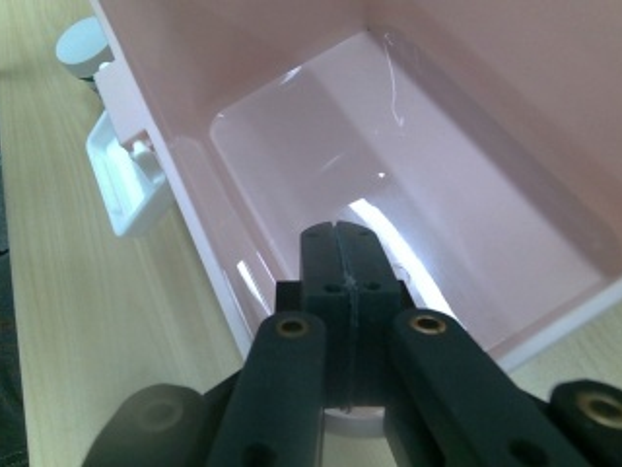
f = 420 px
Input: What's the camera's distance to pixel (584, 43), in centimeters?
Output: 18.3 centimeters
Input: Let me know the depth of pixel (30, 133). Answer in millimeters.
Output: 312 millimeters
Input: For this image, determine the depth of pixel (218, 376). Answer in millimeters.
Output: 210 millimeters
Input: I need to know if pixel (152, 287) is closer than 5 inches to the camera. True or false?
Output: false
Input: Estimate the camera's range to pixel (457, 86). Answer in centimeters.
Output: 24.8 centimeters
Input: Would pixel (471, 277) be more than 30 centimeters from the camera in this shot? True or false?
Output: false
